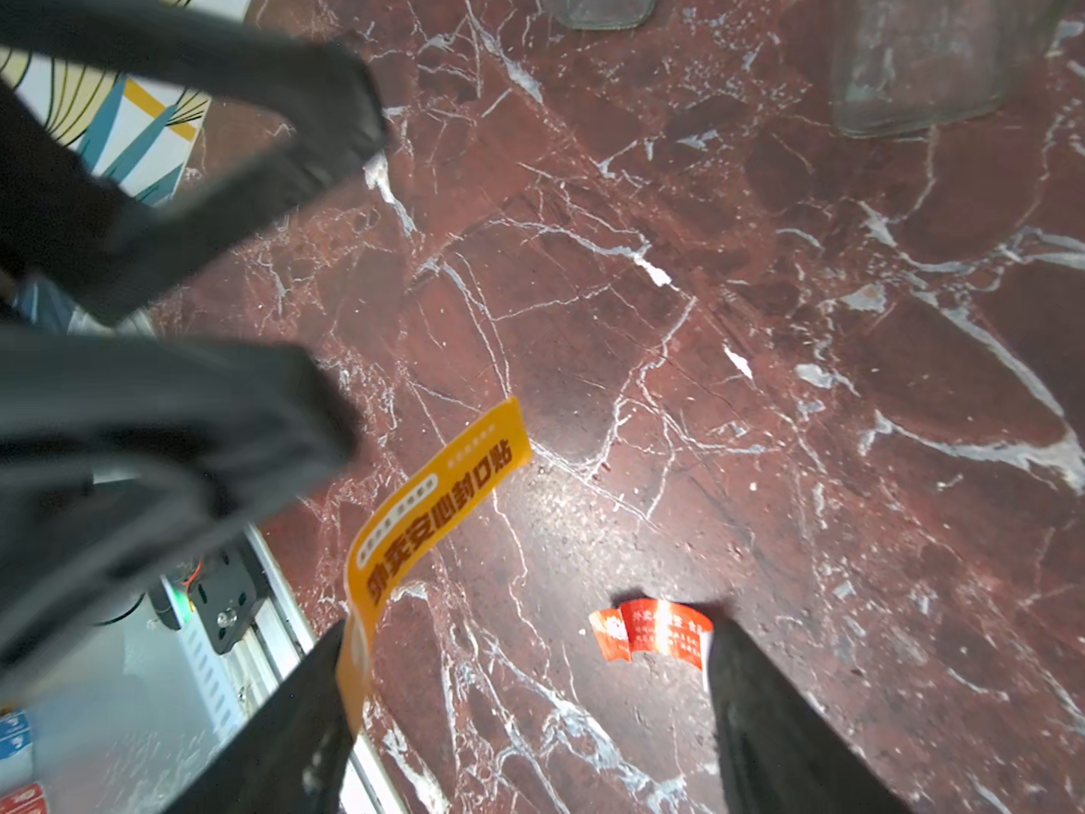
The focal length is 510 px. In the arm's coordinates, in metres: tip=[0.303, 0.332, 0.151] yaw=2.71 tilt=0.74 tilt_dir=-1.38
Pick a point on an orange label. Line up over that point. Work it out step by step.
Orange label: at (649, 624)
Where the gripper would land: (687, 521)
Gap right in the image ~ -0.018 m
Gap up in the image ~ -0.044 m
Image right, in the arm's axes = (cos(yaw), sin(yaw)) = (cos(2.71), sin(2.71)) = (-0.908, 0.418)
Image up, in the arm's axes = (-sin(yaw), cos(yaw)) = (-0.418, -0.908)
Move = gap right * image right + gap up * image up = -0.018 * (-0.908, 0.418) + (-0.044) * (-0.418, -0.908) = (0.035, 0.032) m
Goal = tip + move = (0.303, 0.332) + (0.035, 0.032) = (0.338, 0.364) m
Length of the move = sqrt(0.035**2 + 0.032**2) = 0.047 m
Lined up to begin with (within 0.02 m)? 0.047 >= 0.02, so no
